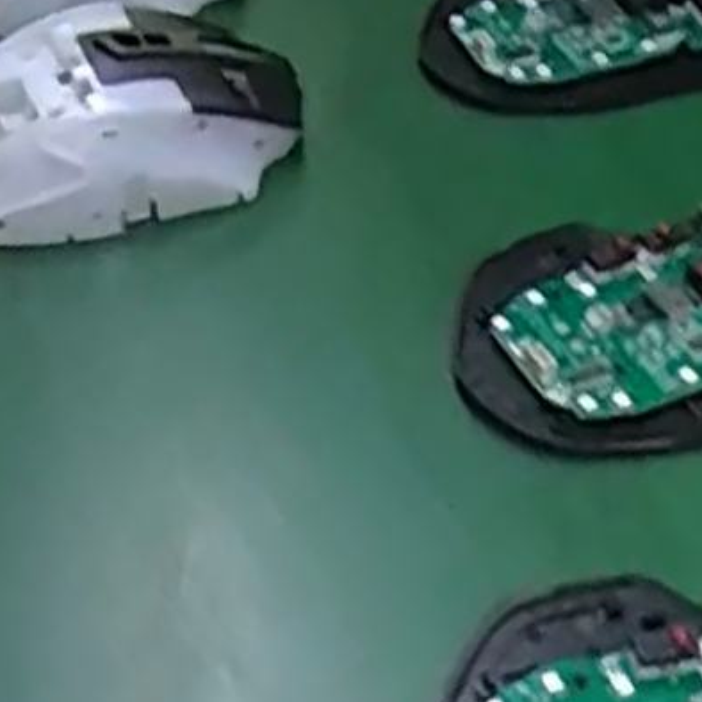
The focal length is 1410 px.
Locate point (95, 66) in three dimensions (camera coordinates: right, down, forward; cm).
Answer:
(-6.9, -7.7, 37.4)

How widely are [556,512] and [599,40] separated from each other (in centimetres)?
17.6

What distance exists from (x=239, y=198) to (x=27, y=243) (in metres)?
0.060

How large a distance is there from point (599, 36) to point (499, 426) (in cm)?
15.7

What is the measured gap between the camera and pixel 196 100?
15.06 inches

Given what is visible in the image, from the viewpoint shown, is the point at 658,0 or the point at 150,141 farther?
the point at 658,0

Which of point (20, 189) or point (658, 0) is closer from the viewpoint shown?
point (20, 189)

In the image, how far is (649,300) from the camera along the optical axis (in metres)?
0.363

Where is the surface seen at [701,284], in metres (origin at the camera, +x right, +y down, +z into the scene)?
(0.088, -0.017, 0.366)

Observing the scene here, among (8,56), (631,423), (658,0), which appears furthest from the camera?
(658,0)

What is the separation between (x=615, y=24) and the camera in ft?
1.456

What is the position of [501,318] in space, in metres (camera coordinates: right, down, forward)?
(0.037, -0.008, 0.356)

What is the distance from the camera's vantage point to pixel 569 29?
44.1 centimetres

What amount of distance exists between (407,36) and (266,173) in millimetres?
77

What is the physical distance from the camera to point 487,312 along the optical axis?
35.9cm

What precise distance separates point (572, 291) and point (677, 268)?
2.9cm

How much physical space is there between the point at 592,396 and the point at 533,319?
0.087ft

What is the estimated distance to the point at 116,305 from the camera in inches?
14.41

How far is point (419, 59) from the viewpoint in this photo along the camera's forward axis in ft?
1.425

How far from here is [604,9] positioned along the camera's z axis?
1.465ft

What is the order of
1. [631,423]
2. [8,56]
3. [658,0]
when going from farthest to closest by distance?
[658,0] > [8,56] > [631,423]

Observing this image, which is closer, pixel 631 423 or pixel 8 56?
pixel 631 423

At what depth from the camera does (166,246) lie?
378mm
